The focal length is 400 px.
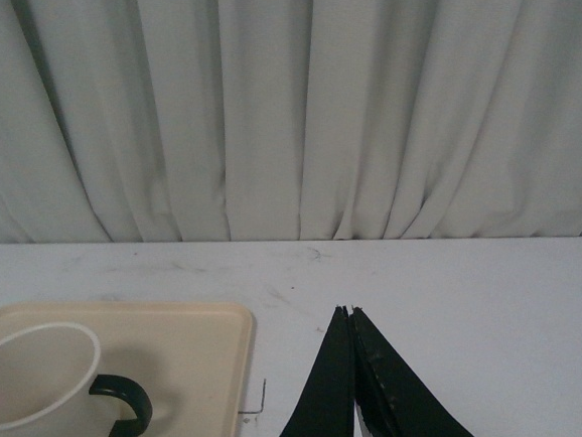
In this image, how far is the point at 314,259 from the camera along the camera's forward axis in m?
0.565

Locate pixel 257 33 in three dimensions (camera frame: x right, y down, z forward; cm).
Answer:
(-3.4, -18.7, 40.8)

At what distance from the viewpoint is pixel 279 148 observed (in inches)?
19.25

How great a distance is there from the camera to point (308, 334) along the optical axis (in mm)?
440

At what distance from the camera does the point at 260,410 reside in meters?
0.358

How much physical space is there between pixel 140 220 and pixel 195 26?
0.919 ft

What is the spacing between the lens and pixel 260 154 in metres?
0.494

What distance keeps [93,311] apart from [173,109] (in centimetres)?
25.8

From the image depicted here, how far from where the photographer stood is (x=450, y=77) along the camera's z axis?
17.08 inches

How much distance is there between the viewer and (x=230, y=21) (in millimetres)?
390

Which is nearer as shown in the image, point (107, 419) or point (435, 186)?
point (107, 419)

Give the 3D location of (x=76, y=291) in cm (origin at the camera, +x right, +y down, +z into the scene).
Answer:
(-27.6, 9.4, 51.5)

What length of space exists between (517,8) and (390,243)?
32.8cm

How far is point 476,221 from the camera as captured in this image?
57.6 centimetres

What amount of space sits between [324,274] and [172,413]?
0.832 feet

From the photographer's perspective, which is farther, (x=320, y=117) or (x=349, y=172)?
(x=349, y=172)

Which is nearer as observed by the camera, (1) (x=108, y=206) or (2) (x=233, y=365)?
(2) (x=233, y=365)

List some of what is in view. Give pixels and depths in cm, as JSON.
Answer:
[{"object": "mug", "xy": [37, 396], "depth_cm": 34.6}, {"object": "plate", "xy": [193, 352], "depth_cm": 42.0}]
